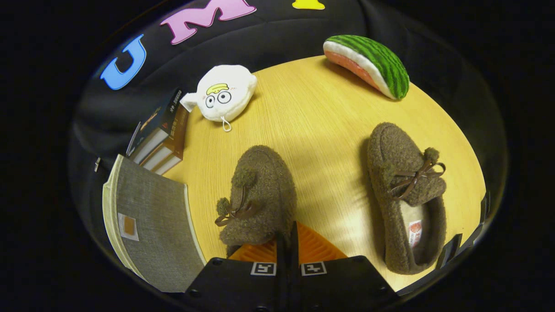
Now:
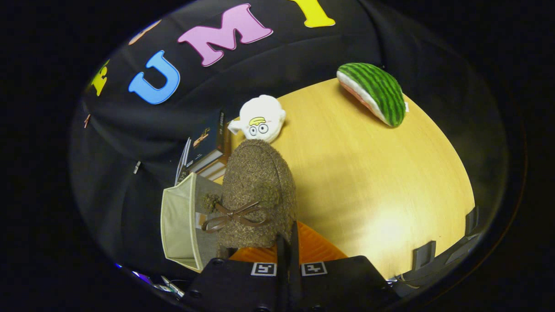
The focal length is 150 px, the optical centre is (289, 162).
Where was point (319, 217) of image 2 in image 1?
[313, 225]
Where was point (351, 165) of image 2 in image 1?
[353, 143]
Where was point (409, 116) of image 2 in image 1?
[411, 91]
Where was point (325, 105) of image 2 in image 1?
[307, 76]
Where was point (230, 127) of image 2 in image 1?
[183, 101]
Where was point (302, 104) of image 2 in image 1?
[277, 77]
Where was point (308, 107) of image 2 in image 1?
[284, 79]
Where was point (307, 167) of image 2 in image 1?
[287, 148]
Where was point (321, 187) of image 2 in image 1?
[312, 177]
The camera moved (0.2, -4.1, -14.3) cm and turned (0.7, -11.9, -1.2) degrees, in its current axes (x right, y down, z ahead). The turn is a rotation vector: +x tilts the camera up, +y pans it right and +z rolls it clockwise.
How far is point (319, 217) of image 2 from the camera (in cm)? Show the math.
In image 1: (313, 225)
Lens distortion: too large to triangulate
Depth ≈ 33.0 cm
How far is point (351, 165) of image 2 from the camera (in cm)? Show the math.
In image 1: (353, 143)
Lens distortion: small
Without the rotation = (353, 143) rotated by (-0.7, 11.9, 1.2) degrees = (394, 145)
Parallax in x = 394 − 351 = 43 px
Pixels from centre = 394 − 289 = 105 px
Depth = (focal length × move right − pixels from centre × move ahead) ÷ parallax = (150 × 0.2 − 105 × (-14.3)) ÷ 43 = (30 − (-1501.5)) ÷ 43 = 1531.5 ÷ 43 = 35.6 cm
